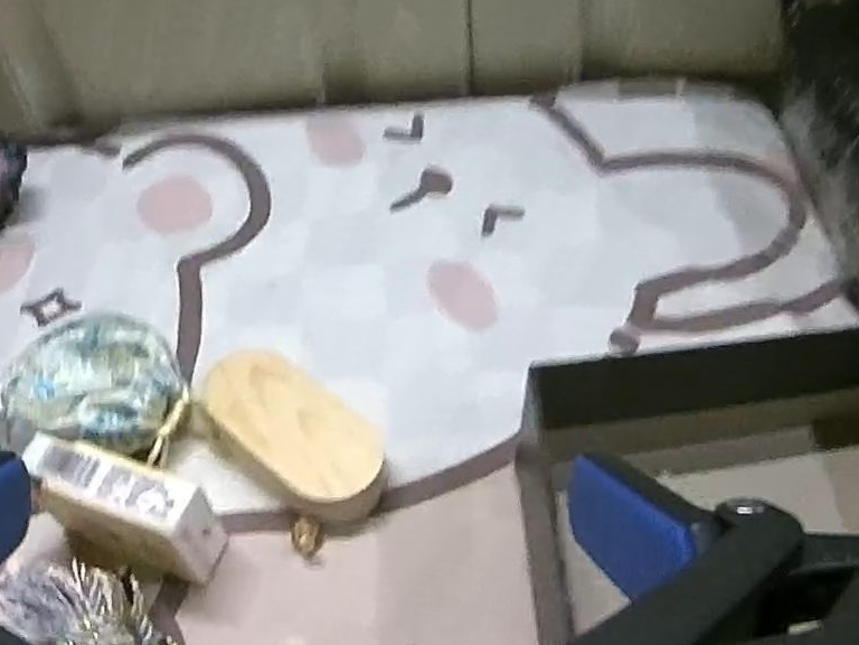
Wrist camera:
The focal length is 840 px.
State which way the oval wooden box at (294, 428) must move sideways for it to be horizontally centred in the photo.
right
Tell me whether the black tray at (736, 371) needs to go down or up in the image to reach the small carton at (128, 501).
down
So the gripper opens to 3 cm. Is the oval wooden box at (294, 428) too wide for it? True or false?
true
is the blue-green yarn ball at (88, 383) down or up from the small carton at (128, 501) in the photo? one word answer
up
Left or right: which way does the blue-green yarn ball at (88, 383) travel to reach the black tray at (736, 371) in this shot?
right
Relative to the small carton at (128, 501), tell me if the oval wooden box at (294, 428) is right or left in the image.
right
